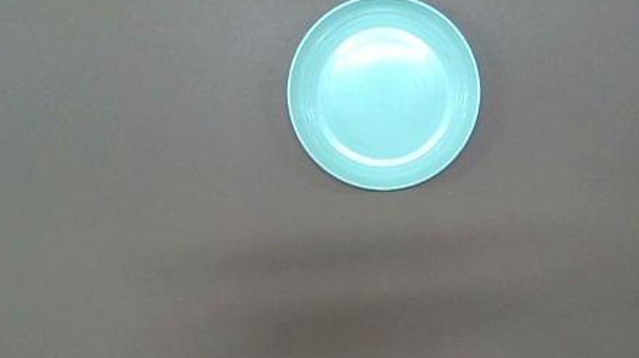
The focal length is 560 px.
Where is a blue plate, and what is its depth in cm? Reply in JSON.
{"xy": [383, 72], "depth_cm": 59.0}
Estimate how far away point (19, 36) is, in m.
0.58
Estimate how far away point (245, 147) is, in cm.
60.6
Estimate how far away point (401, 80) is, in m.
0.59
